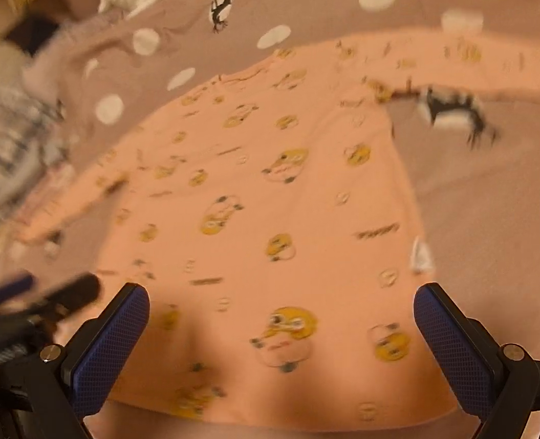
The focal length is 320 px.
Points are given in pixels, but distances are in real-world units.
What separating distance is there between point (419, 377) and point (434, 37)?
42.1 centimetres

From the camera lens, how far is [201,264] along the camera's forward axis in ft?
1.030

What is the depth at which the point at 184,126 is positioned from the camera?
0.477 meters

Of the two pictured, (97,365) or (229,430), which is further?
(229,430)

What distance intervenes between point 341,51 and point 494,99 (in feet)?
0.792

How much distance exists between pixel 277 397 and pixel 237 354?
5.2 cm

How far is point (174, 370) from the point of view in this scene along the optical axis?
260 millimetres

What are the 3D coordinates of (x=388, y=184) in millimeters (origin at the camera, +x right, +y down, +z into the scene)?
(108, -31, 273)

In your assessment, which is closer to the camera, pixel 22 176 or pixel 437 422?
pixel 437 422

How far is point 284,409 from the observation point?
0.207 m

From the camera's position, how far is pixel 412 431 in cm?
16.2

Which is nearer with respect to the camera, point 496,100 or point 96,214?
point 496,100

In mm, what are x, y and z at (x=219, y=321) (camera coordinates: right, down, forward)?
(-46, 92, 271)

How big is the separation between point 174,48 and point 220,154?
42.1 centimetres

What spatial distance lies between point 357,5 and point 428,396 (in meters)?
0.582

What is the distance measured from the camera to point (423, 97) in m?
0.305

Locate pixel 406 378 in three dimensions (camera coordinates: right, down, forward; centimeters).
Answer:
(9.2, 11.2, 18.4)

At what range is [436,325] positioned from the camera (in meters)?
0.092

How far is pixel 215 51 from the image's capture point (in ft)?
1.917

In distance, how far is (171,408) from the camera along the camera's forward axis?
0.781 ft

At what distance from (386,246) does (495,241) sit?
92 mm

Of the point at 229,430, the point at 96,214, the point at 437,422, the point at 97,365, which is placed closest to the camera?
the point at 97,365

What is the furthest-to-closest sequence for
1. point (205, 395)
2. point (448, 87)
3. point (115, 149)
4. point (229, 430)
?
1. point (115, 149)
2. point (448, 87)
3. point (205, 395)
4. point (229, 430)
